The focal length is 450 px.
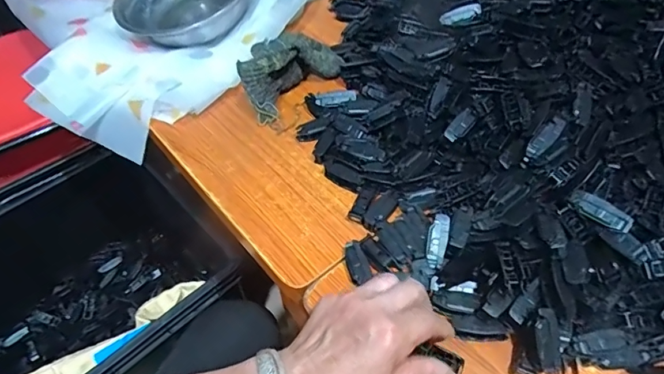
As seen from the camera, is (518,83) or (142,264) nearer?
(518,83)

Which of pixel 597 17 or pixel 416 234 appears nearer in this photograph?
pixel 416 234

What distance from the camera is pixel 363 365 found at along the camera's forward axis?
301mm

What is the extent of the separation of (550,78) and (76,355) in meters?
0.767

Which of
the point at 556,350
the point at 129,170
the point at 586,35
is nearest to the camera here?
the point at 556,350

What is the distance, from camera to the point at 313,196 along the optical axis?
48.0 cm

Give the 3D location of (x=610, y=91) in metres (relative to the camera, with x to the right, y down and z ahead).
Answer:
(0.280, -0.096, 0.453)

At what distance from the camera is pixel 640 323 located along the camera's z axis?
0.359 meters

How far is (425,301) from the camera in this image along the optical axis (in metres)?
0.349

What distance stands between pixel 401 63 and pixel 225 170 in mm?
245

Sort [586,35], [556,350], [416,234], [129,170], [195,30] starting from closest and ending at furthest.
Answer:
[556,350], [416,234], [586,35], [195,30], [129,170]

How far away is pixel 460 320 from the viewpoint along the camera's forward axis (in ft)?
1.232

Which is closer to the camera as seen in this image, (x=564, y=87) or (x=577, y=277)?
(x=577, y=277)

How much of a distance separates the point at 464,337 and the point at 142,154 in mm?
418

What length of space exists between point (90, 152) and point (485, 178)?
29.71 inches

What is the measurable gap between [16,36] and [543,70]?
3.175 ft

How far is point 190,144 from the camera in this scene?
518 millimetres

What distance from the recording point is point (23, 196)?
0.827 metres

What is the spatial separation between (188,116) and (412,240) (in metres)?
0.314

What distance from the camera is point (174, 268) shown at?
99.8 centimetres

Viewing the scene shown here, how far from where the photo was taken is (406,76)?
0.539 meters

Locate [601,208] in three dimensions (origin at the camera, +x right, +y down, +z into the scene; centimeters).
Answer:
(22.4, 1.8, 37.5)

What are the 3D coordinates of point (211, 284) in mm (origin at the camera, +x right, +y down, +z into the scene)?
(-193, 156, 723)
